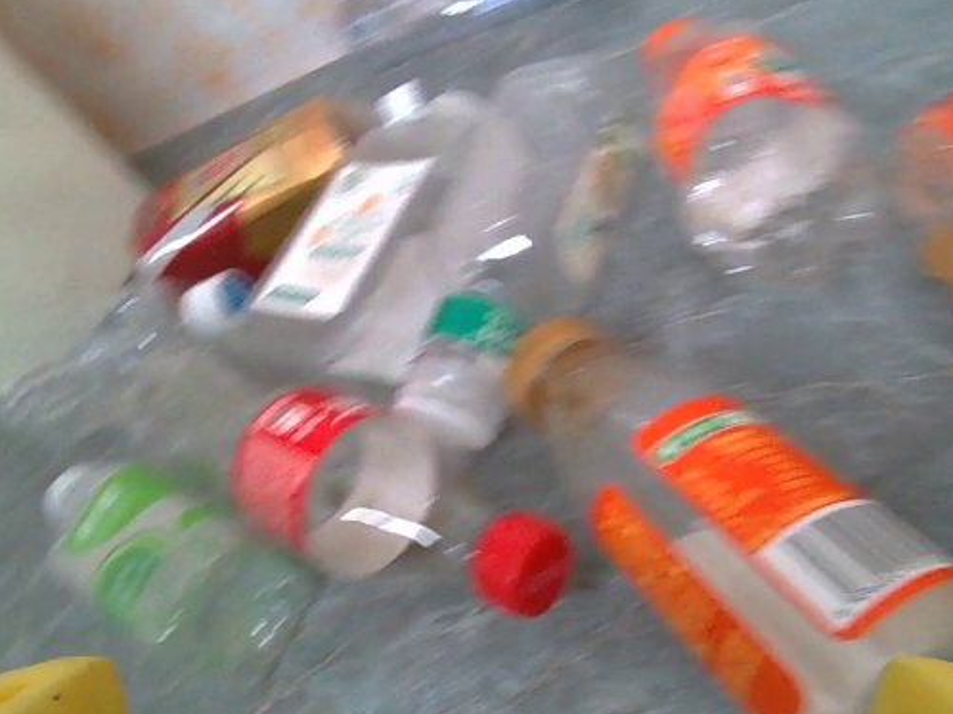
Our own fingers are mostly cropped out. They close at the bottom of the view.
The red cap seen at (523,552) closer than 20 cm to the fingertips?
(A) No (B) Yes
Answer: B
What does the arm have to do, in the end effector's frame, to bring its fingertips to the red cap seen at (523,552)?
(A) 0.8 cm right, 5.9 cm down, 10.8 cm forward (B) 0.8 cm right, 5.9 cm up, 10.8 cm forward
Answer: A
